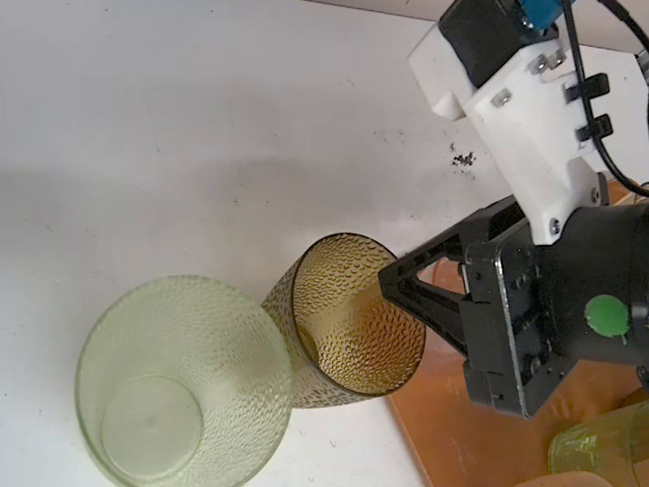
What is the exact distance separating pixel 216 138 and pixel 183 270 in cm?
9.5

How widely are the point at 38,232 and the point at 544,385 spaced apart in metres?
0.274

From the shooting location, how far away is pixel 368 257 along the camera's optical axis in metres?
0.281

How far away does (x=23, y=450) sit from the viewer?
271 mm

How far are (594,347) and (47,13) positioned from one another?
1.217 feet

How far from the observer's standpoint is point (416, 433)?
35.5 centimetres

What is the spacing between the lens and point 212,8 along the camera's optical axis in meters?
0.428

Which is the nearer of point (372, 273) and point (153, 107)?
point (372, 273)

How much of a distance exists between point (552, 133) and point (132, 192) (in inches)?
9.84

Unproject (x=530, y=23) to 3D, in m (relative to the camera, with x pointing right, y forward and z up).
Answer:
(0.072, 0.191, 0.071)

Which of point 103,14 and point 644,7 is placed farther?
point 644,7

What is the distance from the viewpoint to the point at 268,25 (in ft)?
1.457

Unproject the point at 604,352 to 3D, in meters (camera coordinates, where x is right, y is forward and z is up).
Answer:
(0.102, 0.191, -0.037)

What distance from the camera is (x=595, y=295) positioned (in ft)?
0.611

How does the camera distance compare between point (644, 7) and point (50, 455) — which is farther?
point (644, 7)

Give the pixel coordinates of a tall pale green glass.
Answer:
[183,393]

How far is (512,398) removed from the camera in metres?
0.196

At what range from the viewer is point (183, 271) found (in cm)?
34.0
